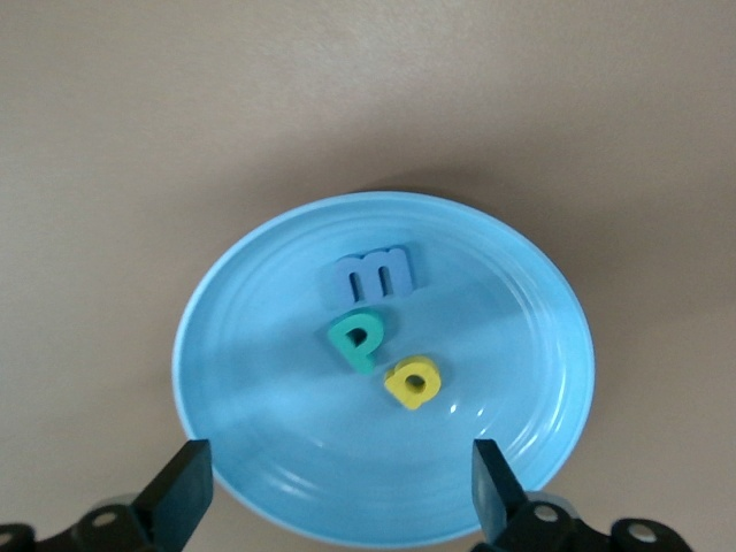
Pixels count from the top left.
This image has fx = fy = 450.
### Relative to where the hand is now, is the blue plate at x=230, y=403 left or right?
Aligning the TCP with the blue plate requires a shift to the left.

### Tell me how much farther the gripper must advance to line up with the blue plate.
Depth-wise, along the approach, the blue plate lies in front of the fingers by 5.9 cm.

